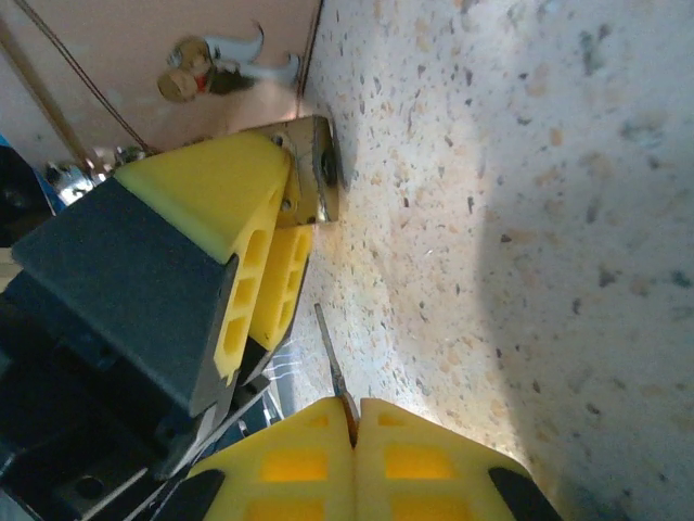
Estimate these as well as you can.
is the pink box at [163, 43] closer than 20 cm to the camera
yes
